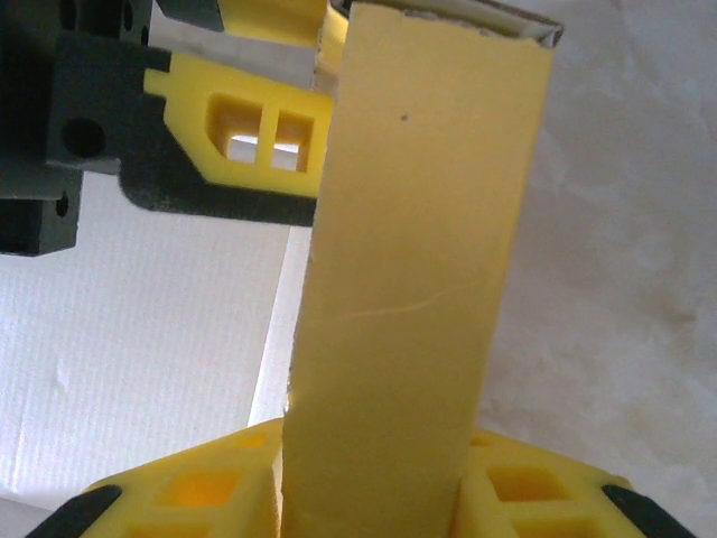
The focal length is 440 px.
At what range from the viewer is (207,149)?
0.076 meters

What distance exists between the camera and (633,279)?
0.179m

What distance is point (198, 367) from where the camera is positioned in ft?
0.660

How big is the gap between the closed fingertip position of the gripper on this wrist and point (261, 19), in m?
0.104

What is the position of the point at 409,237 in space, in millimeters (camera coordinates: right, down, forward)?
(7, -5, 60)

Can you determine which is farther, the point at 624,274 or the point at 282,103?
the point at 624,274

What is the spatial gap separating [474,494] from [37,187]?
0.289 ft

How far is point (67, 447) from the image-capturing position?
0.690 ft

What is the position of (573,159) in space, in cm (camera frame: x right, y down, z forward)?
(8.8, -4.7, 17.9)

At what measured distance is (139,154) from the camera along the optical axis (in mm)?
72

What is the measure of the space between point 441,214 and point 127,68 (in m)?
0.055

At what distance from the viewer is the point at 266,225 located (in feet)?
0.638

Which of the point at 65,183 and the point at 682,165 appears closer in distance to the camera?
the point at 65,183

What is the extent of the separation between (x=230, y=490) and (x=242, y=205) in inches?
1.90

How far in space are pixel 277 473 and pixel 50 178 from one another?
0.223ft

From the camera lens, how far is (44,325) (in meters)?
0.209

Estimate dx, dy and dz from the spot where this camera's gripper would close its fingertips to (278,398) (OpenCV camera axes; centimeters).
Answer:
(-3.7, 2.1, 10.4)

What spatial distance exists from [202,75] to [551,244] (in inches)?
6.03

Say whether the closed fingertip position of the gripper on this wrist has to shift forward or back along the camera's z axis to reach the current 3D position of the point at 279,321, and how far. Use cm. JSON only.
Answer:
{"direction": "forward", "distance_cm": 10.3}

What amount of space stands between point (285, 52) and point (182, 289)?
11.5cm

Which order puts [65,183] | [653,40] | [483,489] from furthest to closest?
[653,40], [65,183], [483,489]

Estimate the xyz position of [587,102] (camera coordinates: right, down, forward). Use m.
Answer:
(0.093, -0.069, 0.177)

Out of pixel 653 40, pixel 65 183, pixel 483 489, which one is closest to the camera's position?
pixel 483 489

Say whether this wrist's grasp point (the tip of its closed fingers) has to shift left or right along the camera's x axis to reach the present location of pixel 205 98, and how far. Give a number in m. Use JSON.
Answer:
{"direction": "left", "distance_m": 0.026}

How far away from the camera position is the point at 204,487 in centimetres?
7.1

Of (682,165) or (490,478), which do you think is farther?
(682,165)

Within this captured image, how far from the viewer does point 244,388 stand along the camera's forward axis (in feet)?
0.654
